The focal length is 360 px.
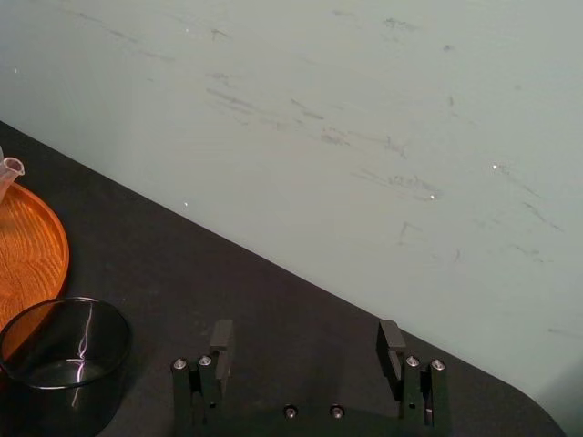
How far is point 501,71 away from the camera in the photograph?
319 millimetres

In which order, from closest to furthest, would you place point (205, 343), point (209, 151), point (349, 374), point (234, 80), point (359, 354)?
point (205, 343) < point (349, 374) < point (359, 354) < point (234, 80) < point (209, 151)

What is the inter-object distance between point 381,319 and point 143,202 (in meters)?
0.33

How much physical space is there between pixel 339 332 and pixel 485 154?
9.03 inches

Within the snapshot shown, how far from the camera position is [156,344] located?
0.930 ft

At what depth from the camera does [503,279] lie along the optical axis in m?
0.38

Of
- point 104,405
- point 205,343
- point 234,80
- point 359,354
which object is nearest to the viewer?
point 104,405

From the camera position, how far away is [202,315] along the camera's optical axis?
32.8 centimetres

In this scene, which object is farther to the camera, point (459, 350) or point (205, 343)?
point (459, 350)

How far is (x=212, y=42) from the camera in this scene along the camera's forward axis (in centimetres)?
39.0

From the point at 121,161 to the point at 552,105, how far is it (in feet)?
1.60

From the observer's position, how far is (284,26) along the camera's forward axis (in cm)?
36.3

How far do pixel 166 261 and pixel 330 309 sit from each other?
18.6cm

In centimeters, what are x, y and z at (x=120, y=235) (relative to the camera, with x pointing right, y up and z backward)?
(-18.7, -1.2, -38.5)

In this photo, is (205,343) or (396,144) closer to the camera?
(205,343)

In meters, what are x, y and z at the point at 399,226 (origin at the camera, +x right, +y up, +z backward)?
(0.116, -0.002, -0.393)

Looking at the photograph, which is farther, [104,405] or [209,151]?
[209,151]

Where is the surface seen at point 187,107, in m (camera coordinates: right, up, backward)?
(-0.126, 0.138, -0.423)

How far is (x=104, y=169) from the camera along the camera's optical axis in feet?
1.60

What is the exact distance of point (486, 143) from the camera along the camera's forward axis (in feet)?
1.12

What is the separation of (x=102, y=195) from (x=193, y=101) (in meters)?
0.16

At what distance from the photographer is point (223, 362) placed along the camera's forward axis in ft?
0.50

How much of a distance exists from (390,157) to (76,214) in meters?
0.34
